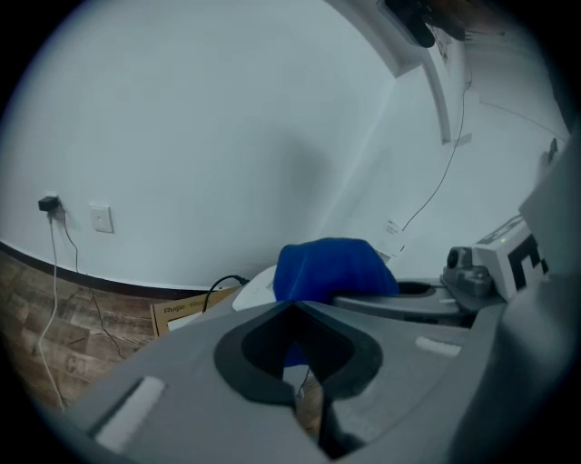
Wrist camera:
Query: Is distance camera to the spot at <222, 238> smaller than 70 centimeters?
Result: Yep.
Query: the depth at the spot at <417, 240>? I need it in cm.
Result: ~73.4 centimeters.
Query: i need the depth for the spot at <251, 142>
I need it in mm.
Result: ~329 millimeters.
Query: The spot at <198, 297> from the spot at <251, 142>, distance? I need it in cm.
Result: ~48.9 centimeters.
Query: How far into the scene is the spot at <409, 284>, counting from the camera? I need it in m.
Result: ~0.113 meters.
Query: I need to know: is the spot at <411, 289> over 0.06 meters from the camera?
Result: Yep.
